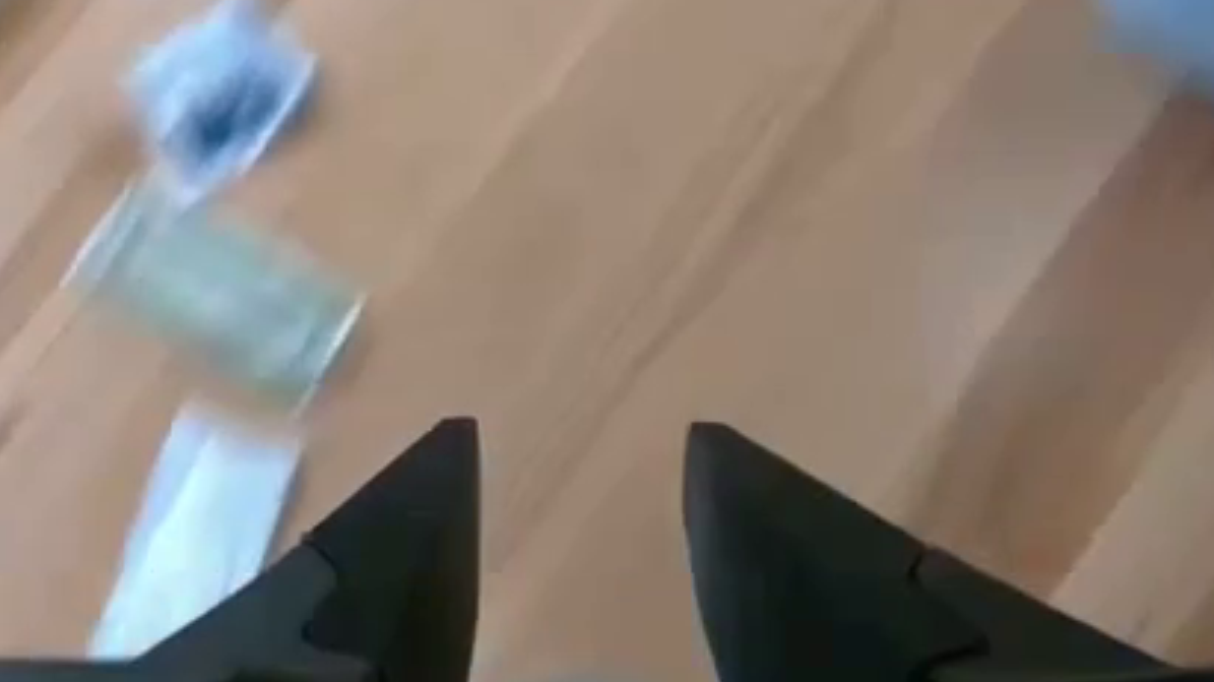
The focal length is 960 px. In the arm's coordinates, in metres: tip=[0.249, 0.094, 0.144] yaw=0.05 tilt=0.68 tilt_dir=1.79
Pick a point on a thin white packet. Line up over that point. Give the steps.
Thin white packet: pixel (223, 473)
Spot straight below the gripper: (626, 559)
Offset right in the picture ~ -0.112 m
Offset up in the picture ~ 0.025 m
Picture right, in the arm's axes = (cos(yaw), sin(yaw)) = (cos(0.05), sin(0.05)) = (0.999, 0.050)
Picture up, in the arm's axes = (-sin(yaw), cos(yaw)) = (-0.050, 0.999)
Move = offset right * picture right + offset up * picture up = -0.112 * (0.999, 0.050) + 0.025 * (-0.050, 0.999) = (-0.113, 0.019) m
Goal = tip + move = (0.249, 0.094) + (-0.113, 0.019) = (0.136, 0.113) m
Length of the move = sqrt((-0.113)**2 + 0.019**2) = 0.115 m
Lined up before moving (within 0.02 m)? 0.115 >= 0.02, so no
